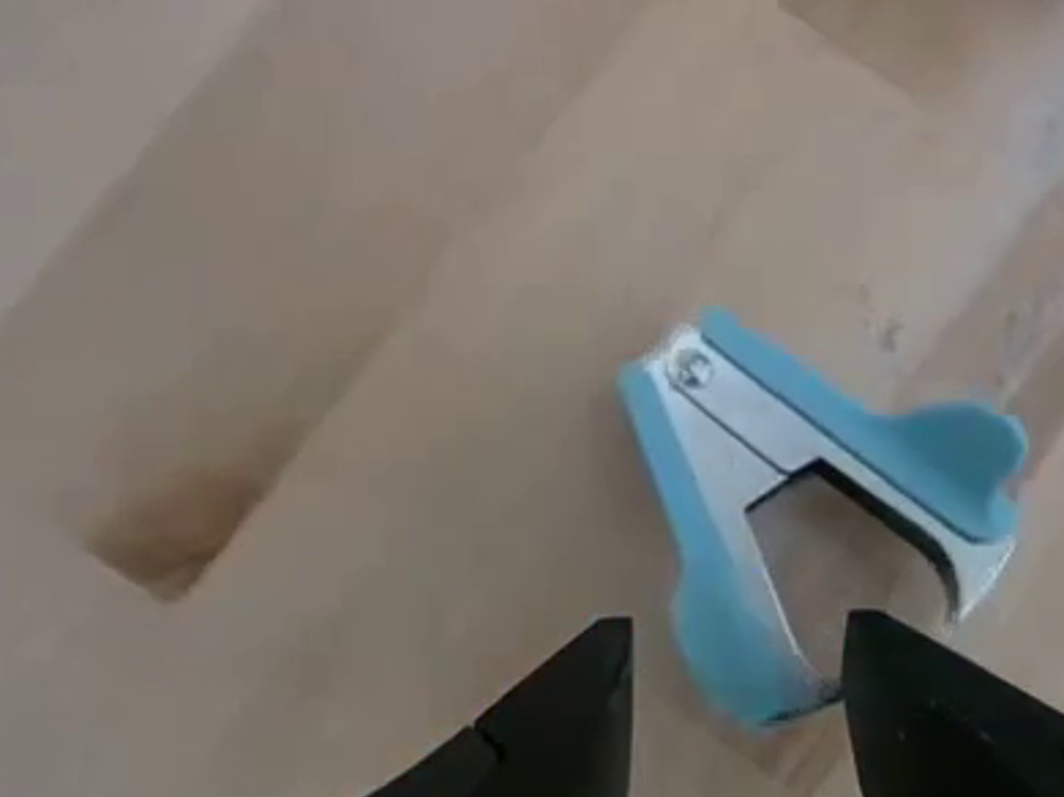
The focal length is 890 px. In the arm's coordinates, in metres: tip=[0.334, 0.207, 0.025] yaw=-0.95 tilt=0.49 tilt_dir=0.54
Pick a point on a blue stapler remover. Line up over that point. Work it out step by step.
Blue stapler remover: at (729, 618)
Going straight down, the gripper lands at: (735, 649)
Offset right in the image ≈ -0.001 m
Offset up in the image ≈ 0.003 m
Image right, in the arm's axes = (cos(yaw), sin(yaw)) = (cos(-0.95), sin(-0.95)) = (0.582, -0.813)
Image up, in the arm's axes = (-sin(yaw), cos(yaw)) = (0.813, 0.582)
Move = offset right × image right + offset up × image up = -0.001 × (0.582, -0.813) + 0.003 × (0.813, 0.582) = (0.002, 0.003) m
New position = tip + move = (0.334, 0.207) + (0.002, 0.003) = (0.336, 0.210) m
Distance to move = √(0.002² + 0.003²) = 0.004 m
Already lined up (within 0.02 m)? 0.004 < 0.02, so yes
